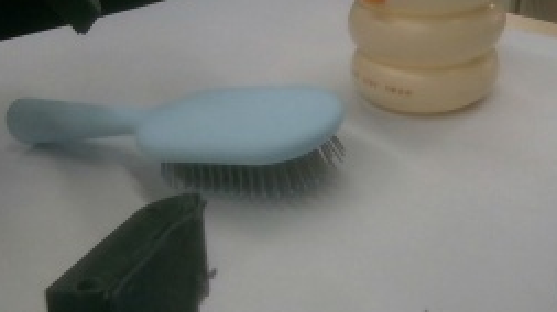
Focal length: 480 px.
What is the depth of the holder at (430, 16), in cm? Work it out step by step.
Real size ≈ 9.9 cm
Edges: (348, 20), (505, 20)
Size in the image = 505 − 348 = 157 px
Depth = focal length × real size ÷ size in the image = 480 × 9.9 ÷ 157 = 30.3 cm
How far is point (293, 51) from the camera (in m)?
0.430
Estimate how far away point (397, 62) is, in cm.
30.0
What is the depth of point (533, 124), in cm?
30.8
